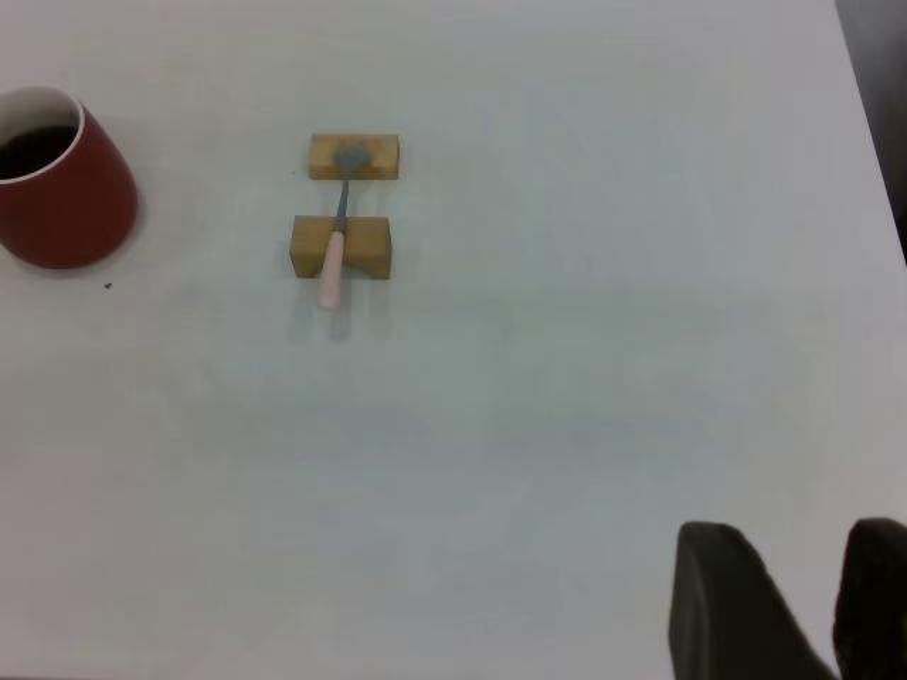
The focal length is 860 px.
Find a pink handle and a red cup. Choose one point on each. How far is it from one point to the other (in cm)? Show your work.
Pink handle: at (329, 296), depth ≈ 50.3 cm
Red cup: at (67, 213), depth ≈ 52.8 cm
Offset in the image plane ≈ 17.0 cm
Depth offset = 52.8 - 50.3 = 2.5 cm
Total distance = √(offset in the image plane² + depth offset²) = √(17.0² + 2.5²) = 17.2 cm
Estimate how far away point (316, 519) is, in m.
0.484
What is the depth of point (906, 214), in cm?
100.9
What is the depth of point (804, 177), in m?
0.605
